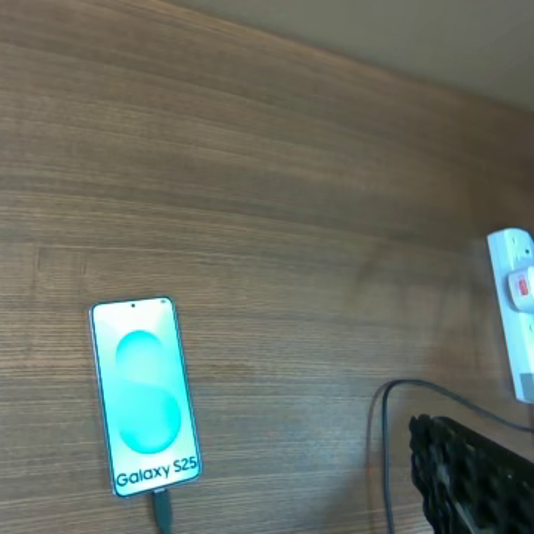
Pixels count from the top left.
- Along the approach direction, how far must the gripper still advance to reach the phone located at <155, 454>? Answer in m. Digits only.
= 0.194
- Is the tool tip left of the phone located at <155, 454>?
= No.
